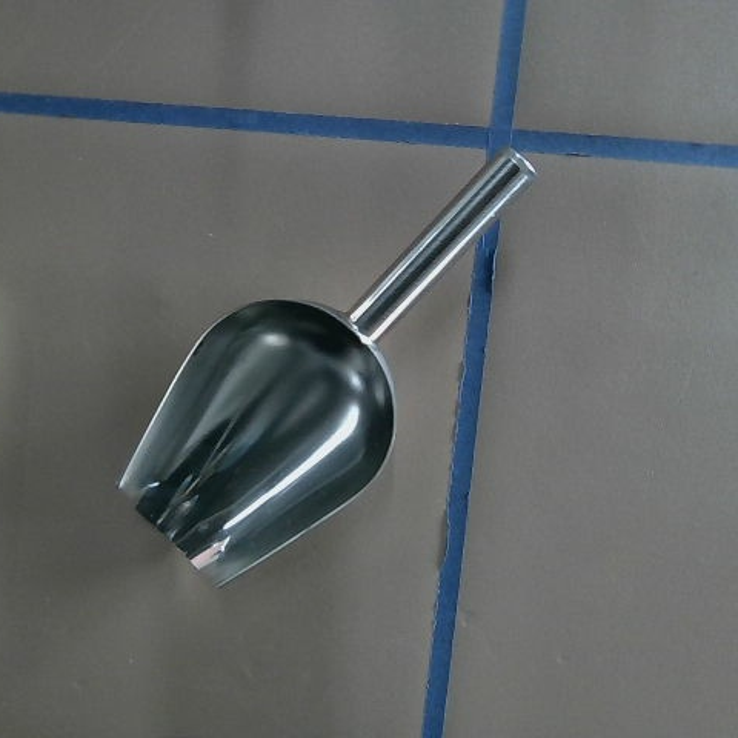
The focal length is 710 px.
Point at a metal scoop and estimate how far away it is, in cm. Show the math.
Pixel: (271, 429)
Endpoints: (163, 531), (529, 164)
Span in pixels = √((529 − 163)² + (531 − 164)²) = 518 px
True span ≈ 23.3 cm
Depth = focal length × true span ÷ span in pixels = 710 × 23.3 ÷ 518 = 31.9 cm
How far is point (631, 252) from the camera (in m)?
0.330
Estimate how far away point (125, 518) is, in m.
0.360
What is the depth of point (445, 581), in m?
0.346
